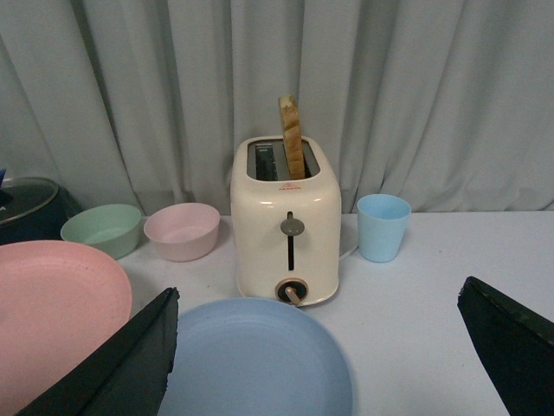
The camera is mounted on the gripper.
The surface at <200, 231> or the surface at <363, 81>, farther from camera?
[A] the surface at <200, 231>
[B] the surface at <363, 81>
A
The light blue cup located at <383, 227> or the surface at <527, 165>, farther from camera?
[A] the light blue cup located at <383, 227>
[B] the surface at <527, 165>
B
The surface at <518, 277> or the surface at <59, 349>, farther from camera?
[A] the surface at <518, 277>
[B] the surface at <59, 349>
A
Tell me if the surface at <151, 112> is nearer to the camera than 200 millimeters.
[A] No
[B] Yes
A
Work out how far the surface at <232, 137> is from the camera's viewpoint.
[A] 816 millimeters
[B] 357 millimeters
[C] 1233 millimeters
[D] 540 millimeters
D
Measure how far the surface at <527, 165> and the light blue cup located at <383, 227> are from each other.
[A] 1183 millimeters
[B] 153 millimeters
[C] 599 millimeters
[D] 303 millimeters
D
